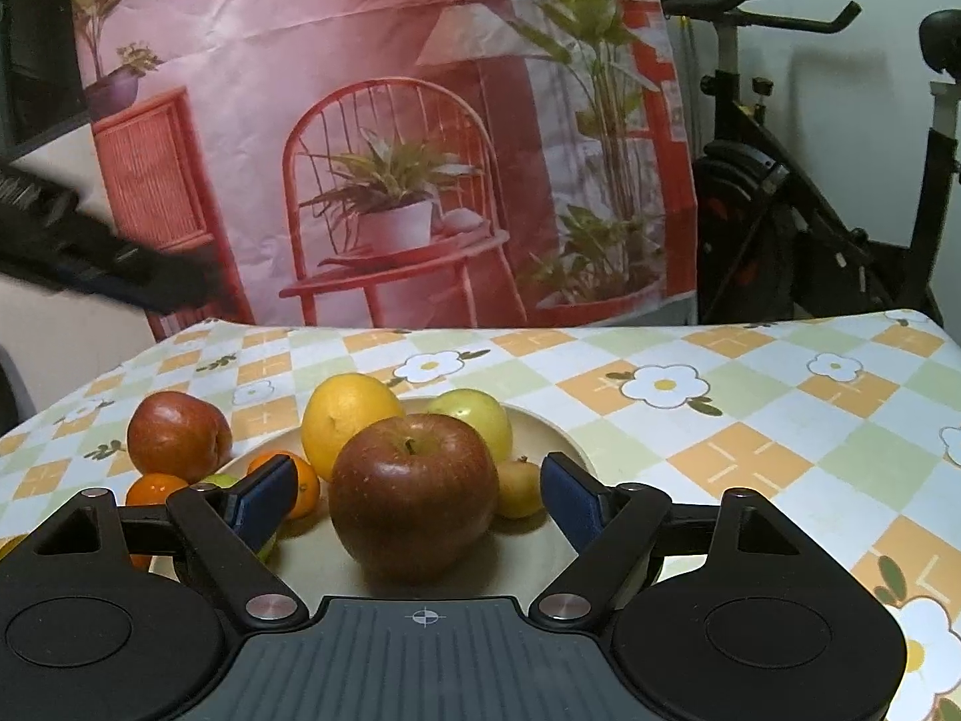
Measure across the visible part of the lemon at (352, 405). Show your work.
Actual size ≈ 5.1 cm
Endpoints: (304, 451), (380, 381)
Size in the image = sqrt((380 - 304)^2 + (451 - 381)^2) = 103 px
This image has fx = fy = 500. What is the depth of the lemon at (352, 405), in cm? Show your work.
Distance from the camera = focal length * actual size / size in the image = 500 * 5.1 / 103 = 24.8 cm
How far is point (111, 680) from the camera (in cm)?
3.7
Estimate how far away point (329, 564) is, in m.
0.20
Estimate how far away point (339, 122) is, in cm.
83.6
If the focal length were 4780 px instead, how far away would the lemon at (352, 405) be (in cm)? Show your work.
Distance from the camera = focal length * actual size / size in the image = 4780 * 5.1 / 103 = 236.7 cm
